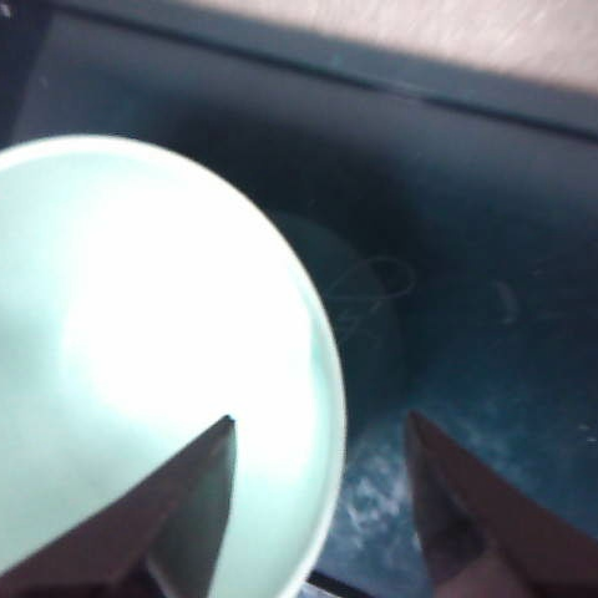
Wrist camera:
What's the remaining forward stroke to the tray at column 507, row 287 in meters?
0.040 metres
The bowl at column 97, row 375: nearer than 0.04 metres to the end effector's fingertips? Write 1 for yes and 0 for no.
0
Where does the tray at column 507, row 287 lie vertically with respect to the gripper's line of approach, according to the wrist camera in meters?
Up 0.019 metres
